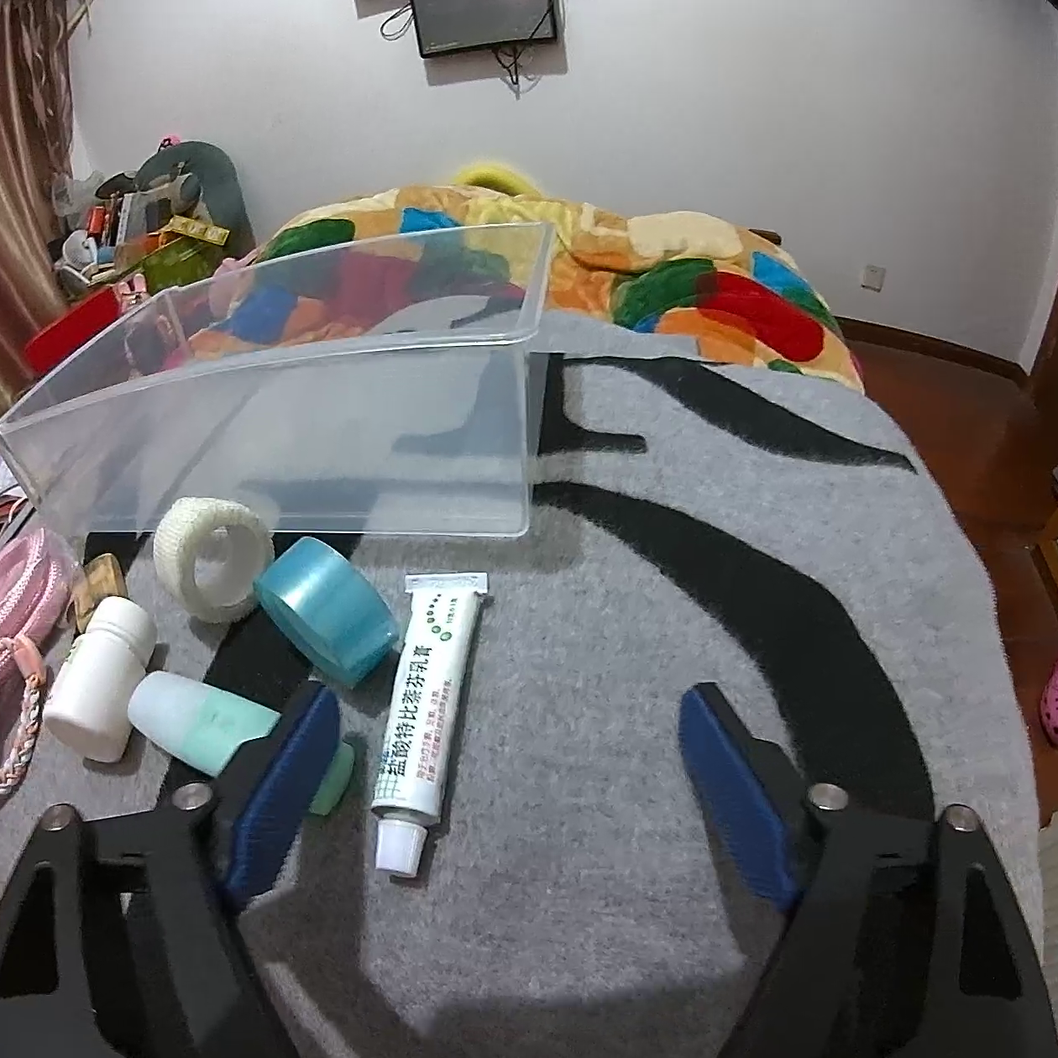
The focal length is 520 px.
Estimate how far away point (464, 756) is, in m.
0.12
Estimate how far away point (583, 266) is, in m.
0.67
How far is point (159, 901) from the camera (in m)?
0.04
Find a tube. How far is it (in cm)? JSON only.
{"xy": [427, 697], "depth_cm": 11.8}
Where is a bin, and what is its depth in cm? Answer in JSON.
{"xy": [282, 437], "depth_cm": 14.8}
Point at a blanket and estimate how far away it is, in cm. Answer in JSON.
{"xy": [684, 605], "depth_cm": 14.3}
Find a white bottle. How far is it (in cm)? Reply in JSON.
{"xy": [96, 676], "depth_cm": 11.4}
